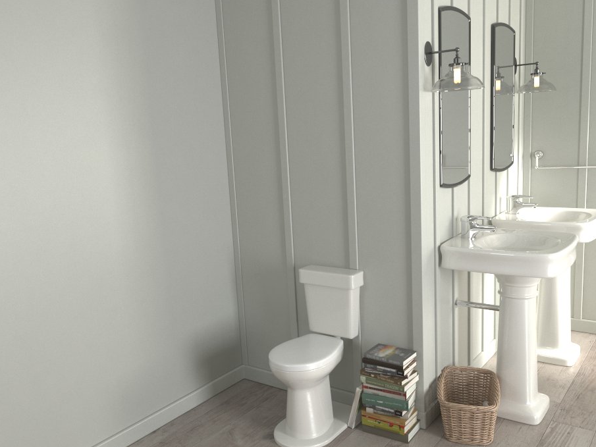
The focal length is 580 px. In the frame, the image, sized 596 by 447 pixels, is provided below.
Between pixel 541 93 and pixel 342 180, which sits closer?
pixel 342 180

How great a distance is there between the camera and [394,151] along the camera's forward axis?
2.77m

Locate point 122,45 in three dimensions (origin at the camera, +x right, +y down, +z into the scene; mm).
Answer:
(-826, -840, 2721)

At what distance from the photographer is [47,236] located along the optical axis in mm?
2440

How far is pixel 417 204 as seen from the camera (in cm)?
274

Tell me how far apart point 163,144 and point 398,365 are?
5.21 ft

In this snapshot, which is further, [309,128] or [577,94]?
[577,94]

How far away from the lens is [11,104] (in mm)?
2286

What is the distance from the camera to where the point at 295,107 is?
3.04 m

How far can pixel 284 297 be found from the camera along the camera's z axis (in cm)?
330

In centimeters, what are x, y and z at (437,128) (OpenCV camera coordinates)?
(66, -45, 283)

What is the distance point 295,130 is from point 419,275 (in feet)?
3.22

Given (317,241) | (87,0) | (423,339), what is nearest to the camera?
(87,0)

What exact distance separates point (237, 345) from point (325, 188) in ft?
3.85

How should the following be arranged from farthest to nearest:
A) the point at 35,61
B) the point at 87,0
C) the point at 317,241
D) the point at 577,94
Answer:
the point at 577,94 → the point at 317,241 → the point at 87,0 → the point at 35,61

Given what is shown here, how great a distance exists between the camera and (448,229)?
10.0ft

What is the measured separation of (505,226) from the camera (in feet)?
11.5

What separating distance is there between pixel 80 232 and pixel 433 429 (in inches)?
76.8

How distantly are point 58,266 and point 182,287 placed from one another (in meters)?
0.77

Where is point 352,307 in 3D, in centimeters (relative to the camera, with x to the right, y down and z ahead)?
(27, 42, 293)

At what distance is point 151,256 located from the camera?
293 centimetres

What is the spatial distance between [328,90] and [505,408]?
1827 millimetres
